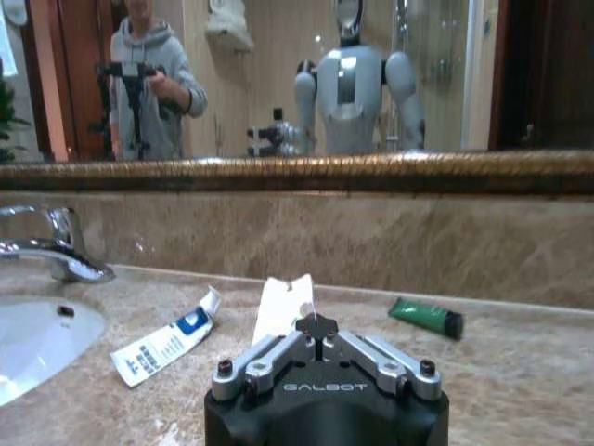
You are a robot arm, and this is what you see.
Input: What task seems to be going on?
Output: A robot seems to be handling or tidying the items on a bathroom counter.
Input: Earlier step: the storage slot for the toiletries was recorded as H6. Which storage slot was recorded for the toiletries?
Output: The storage slot recorded for the toiletries was H6.
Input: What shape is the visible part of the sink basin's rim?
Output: Curved and rounded
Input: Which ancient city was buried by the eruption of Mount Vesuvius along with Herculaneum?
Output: Pompeii
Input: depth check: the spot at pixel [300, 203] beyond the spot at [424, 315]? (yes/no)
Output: Yes
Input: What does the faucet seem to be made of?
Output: It seems to be made of shiny chrome-plated metal.
